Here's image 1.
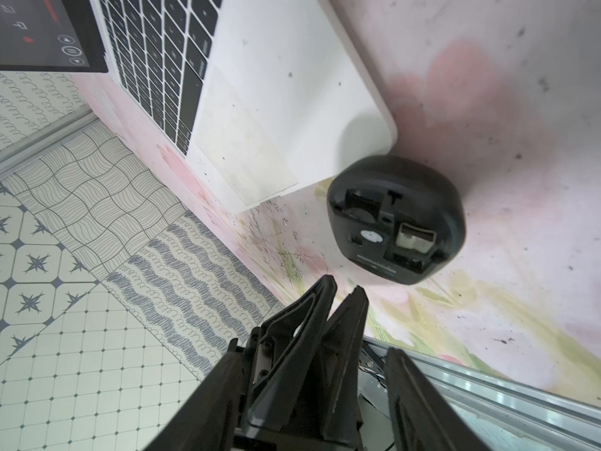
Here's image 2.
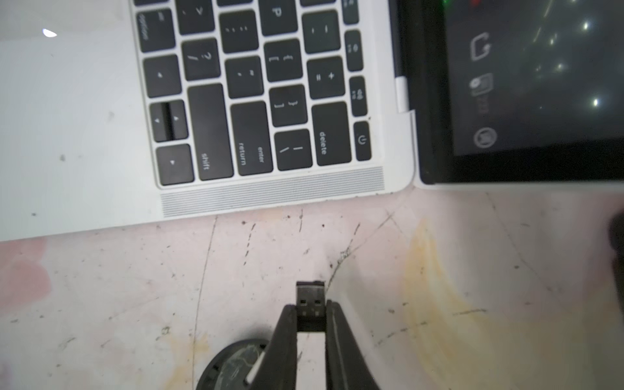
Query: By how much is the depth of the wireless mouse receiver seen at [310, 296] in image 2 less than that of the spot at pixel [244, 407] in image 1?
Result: 0.066 metres
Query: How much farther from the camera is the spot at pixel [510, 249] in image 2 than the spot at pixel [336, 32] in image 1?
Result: 0.027 metres
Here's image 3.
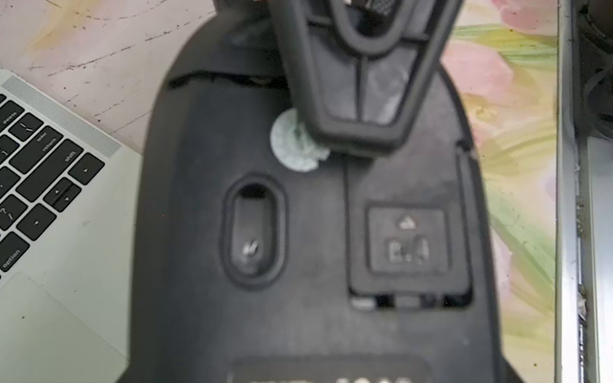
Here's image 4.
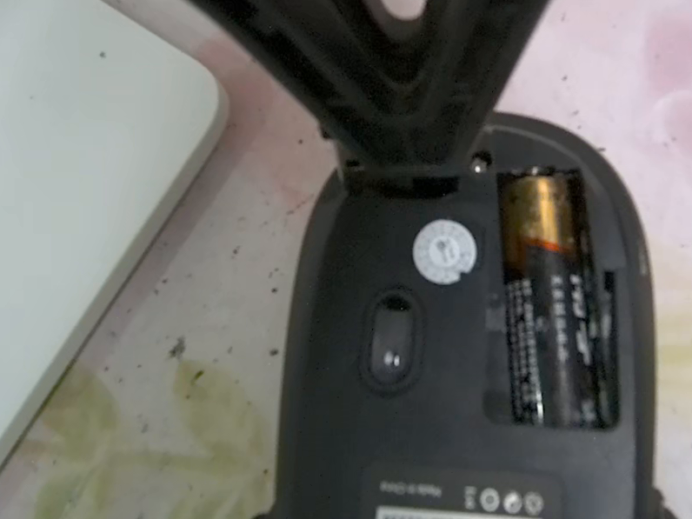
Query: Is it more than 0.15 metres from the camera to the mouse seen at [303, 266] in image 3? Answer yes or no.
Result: no
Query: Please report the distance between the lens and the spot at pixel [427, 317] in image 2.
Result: 0.117 metres
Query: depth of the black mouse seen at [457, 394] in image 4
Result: 0.086 metres
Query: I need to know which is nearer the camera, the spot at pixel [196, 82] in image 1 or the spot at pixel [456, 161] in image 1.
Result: the spot at pixel [456, 161] in image 1
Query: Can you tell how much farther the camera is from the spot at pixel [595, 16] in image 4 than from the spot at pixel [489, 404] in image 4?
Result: 0.038 metres
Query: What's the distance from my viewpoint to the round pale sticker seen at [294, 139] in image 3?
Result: 0.074 metres
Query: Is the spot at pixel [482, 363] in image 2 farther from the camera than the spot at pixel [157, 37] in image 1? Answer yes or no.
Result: no
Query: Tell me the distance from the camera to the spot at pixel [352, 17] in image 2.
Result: 0.098 metres
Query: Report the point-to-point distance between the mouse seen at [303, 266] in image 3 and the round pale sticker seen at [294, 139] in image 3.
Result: 0.018 metres
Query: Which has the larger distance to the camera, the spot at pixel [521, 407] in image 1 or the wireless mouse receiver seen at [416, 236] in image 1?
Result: the spot at pixel [521, 407] in image 1
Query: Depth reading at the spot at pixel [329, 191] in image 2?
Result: 0.103 metres
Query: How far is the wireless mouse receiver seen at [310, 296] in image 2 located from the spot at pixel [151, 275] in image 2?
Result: 0.087 metres
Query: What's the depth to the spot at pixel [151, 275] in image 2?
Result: 0.115 metres
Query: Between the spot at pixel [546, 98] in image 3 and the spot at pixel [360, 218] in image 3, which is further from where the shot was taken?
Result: the spot at pixel [546, 98] in image 3
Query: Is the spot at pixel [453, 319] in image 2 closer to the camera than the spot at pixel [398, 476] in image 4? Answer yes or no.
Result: no
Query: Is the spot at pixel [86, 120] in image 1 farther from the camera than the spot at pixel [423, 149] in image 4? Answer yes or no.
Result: yes
